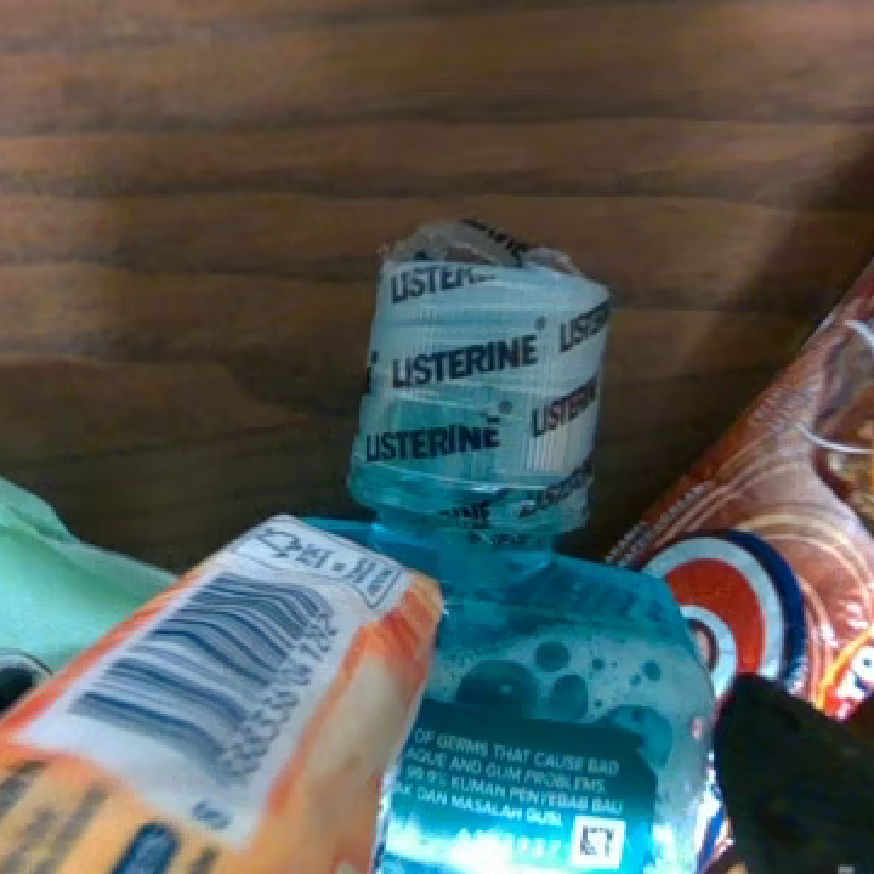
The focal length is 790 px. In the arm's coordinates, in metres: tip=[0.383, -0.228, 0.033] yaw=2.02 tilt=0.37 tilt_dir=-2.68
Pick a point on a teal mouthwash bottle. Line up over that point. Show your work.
Teal mouthwash bottle: at (552, 763)
Spot straight below the gripper: (365, 610)
Offset right in the picture ~ 0.021 m
Offset up in the picture ~ -0.002 m
Picture right, in the arm's axes = (cos(yaw), sin(yaw)) = (cos(2.02), sin(2.02)) = (-0.434, 0.901)
Picture up, in the arm's axes = (-sin(yaw), cos(yaw)) = (-0.901, -0.434)
Move = offset right * picture right + offset up * picture up = 0.021 * (-0.434, 0.901) + (-0.002) * (-0.901, -0.434) = (-0.007, 0.020) m
Target = tip + move = (0.383, -0.228) + (-0.007, 0.020) = (0.376, -0.208) m
Distance to move = sqrt((-0.007)**2 + 0.020**2) = 0.021 m
Lined up to begin with (within 0.02 m)? 0.021 >= 0.02, so no
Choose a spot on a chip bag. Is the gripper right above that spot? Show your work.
Chip bag: at (190, 756)
Spot straight below the gripper: (365, 610)
Offset right in the picture ~ -0.013 m
Offset up in the picture ~ 0.013 m (measured in the arm's xy plane; from this camera angle, the point appears below the landing spot)
Picture right, in the arm's axes = (cos(yaw), sin(yaw)) = (cos(2.02), sin(2.02)) = (-0.434, 0.901)
Picture up, in the arm's axes = (-sin(yaw), cos(yaw)) = (-0.901, -0.434)
Move = offset right * picture right + offset up * picture up = -0.013 * (-0.434, 0.901) + 0.013 * (-0.901, -0.434) = (-0.006, -0.017) m
Target = tip + move = (0.383, -0.228) + (-0.006, -0.017) = (0.377, -0.245) m
Distance to move = sqrt((-0.006)**2 + (-0.017)**2) = 0.018 m
Lined up (within 0.02 m)? 0.018 < 0.02, so yes
